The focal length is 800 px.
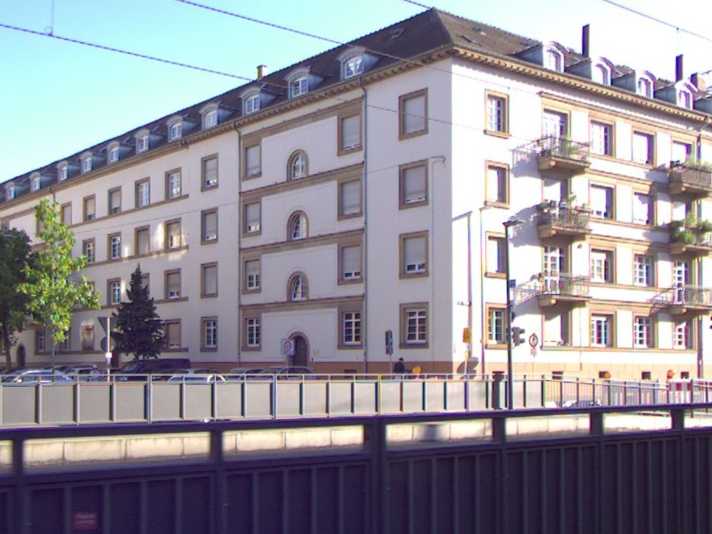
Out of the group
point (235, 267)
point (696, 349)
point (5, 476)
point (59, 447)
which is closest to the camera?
point (5, 476)

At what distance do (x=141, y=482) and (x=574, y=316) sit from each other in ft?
118

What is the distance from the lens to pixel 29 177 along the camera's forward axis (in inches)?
2536

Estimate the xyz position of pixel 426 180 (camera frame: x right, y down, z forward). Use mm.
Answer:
(2999, -3736, 38116)

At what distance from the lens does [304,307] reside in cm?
4237

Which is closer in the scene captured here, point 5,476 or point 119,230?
point 5,476

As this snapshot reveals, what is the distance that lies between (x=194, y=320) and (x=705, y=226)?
99.2 feet

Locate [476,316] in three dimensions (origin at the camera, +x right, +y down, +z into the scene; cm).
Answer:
(527, 222, 3777)

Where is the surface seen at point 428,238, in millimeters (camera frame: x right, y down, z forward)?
(3142, -1197, 37717)

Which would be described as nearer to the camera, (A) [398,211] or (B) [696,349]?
(A) [398,211]

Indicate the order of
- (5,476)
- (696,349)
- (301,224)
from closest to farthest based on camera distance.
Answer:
(5,476) < (301,224) < (696,349)

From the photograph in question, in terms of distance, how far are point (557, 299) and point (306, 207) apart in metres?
13.3

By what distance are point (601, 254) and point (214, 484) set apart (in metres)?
38.7

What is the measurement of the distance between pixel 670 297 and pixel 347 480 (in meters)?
41.2

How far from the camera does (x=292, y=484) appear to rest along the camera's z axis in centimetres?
937

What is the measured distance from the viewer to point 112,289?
181 ft

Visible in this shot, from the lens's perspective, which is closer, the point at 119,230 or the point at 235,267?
the point at 235,267

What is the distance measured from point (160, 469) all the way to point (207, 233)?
3830cm

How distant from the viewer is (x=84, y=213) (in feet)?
192

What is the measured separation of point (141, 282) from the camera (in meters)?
46.3

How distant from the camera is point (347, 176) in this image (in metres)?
41.4

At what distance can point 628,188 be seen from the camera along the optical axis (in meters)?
46.6

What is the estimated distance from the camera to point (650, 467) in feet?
14.1
